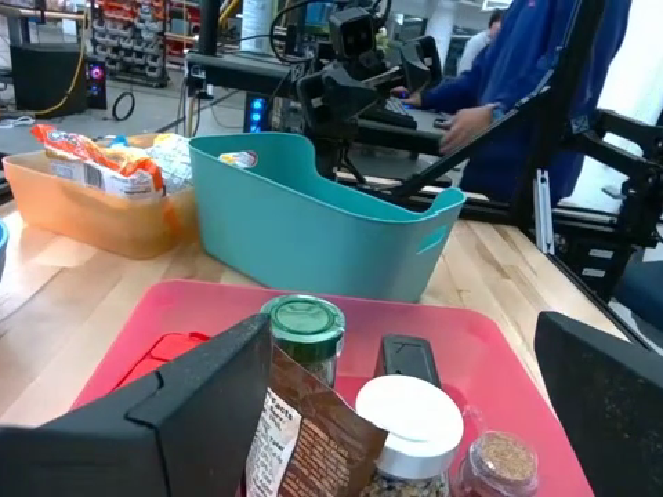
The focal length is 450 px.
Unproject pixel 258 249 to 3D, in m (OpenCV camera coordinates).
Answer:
(-0.069, 0.001, 0.436)

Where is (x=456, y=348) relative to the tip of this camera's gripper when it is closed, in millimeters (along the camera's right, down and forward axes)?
(83, 60, 245)

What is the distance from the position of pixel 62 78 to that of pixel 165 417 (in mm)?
5182

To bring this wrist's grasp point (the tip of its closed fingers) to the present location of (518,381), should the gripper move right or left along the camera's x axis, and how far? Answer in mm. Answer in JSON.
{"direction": "right", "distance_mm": 107}

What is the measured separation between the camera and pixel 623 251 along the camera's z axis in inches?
31.67

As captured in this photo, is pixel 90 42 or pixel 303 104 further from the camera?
pixel 90 42

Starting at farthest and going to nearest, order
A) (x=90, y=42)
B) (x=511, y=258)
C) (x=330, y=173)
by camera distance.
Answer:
(x=90, y=42)
(x=330, y=173)
(x=511, y=258)

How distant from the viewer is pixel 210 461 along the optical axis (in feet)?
0.248

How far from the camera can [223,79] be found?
3.877 feet

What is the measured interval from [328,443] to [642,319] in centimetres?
169.1

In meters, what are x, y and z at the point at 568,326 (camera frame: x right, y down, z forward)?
(0.050, 0.016, 0.090)

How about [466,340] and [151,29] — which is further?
[151,29]

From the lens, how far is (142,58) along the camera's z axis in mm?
5451

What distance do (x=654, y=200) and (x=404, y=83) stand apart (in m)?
0.563

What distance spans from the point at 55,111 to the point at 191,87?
3.795 m

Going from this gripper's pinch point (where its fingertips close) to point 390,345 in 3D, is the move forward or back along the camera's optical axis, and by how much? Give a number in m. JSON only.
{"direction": "forward", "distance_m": 0.155}

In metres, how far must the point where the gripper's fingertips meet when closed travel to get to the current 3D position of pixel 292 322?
0.121

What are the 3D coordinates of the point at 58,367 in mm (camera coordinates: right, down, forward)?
(-189, 83, 322)

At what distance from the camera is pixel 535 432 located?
0.858ft

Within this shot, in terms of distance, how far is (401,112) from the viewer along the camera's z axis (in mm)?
1230

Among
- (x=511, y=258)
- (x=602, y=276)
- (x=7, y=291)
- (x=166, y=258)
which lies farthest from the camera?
(x=602, y=276)

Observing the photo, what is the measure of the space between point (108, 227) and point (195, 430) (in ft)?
1.444

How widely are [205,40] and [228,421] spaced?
130.2cm

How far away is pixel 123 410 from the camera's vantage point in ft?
0.208

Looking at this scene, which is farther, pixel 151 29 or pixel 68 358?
pixel 151 29

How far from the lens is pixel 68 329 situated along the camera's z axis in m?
0.360

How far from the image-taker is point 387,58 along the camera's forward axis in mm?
567
